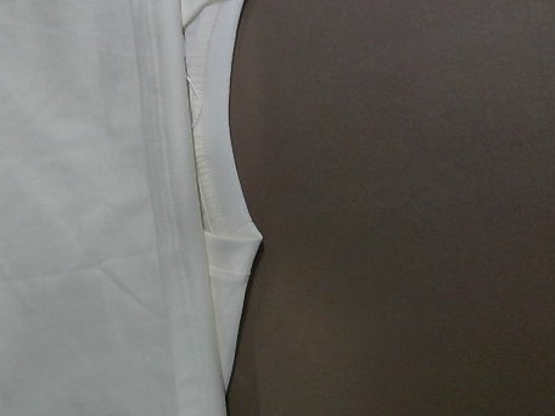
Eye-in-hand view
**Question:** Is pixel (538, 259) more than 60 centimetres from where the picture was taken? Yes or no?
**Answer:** No

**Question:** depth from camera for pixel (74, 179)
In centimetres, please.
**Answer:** Pixel (74, 179) sits about 38.9 centimetres away.

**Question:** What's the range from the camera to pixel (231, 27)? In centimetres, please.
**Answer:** Depth: 35.6 centimetres.

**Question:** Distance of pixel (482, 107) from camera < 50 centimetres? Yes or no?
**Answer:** Yes

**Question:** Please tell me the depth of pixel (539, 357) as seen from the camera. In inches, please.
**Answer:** Its depth is about 11.1 inches.

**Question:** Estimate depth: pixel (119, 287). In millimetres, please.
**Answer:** It's roughly 368 millimetres from the lens.

